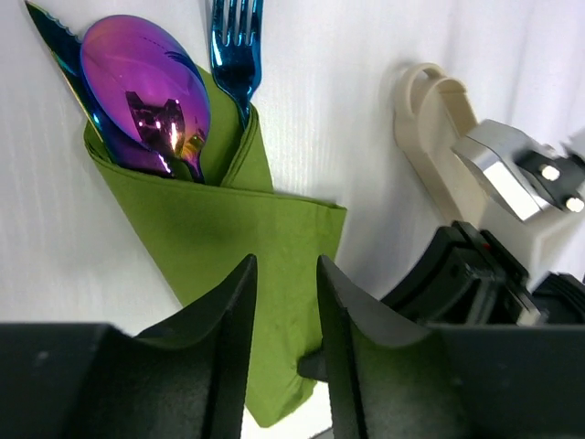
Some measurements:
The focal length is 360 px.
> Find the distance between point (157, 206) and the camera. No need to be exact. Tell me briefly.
15 centimetres from the camera.
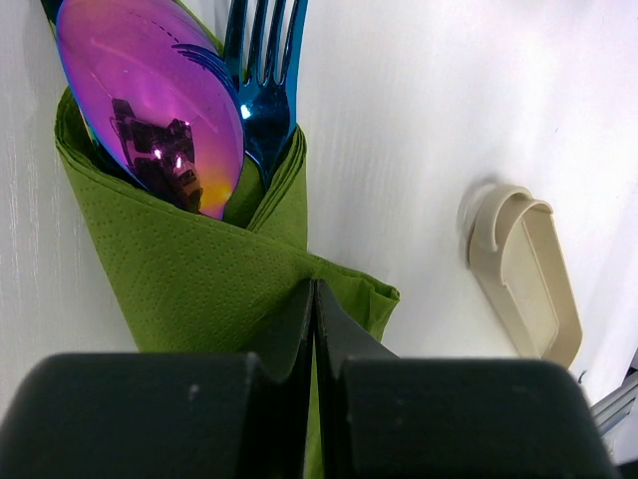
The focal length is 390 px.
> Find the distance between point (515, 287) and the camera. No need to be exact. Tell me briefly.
24 centimetres from the camera.
